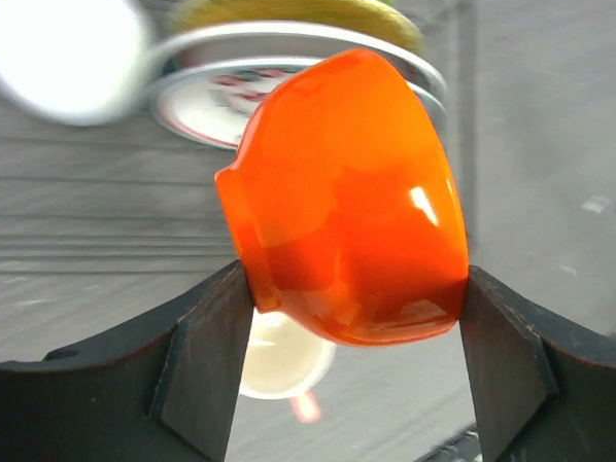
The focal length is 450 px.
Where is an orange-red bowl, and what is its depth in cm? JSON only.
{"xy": [352, 200], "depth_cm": 12.0}
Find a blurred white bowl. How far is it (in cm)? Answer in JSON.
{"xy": [59, 59], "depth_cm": 32.4}
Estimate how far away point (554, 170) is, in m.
0.522
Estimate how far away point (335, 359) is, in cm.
43.2
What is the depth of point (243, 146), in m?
0.138
